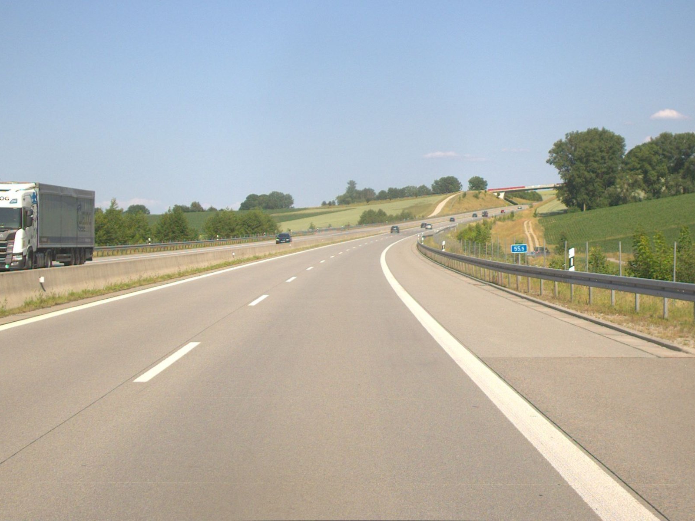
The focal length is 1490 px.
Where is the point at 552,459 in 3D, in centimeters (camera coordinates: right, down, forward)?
(144, 139, 1047)

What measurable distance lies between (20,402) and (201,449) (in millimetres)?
3591

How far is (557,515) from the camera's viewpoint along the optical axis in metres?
8.37

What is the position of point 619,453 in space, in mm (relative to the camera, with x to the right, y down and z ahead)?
(1971, 1392, 10800)

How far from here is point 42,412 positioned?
13123 mm

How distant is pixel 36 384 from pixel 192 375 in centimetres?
187

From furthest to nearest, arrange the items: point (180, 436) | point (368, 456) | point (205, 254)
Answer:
point (205, 254) → point (180, 436) → point (368, 456)

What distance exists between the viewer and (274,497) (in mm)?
8950

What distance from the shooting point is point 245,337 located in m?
23.1

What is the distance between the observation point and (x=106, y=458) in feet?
34.0

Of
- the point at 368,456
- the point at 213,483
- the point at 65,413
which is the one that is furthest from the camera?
the point at 65,413

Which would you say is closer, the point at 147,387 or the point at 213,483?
the point at 213,483

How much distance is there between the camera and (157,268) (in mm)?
50564

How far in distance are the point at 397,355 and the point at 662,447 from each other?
8856 mm

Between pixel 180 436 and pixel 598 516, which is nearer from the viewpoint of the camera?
pixel 598 516

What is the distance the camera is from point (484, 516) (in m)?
8.30

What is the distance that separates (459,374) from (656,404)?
349cm

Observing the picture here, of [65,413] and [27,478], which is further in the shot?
[65,413]

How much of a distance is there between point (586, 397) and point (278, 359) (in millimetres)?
5425

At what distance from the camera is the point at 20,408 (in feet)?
44.1

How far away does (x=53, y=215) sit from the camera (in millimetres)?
65967

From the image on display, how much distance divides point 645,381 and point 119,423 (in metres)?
6.54

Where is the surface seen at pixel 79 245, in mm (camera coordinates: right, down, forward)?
(-12897, -702, 71752)
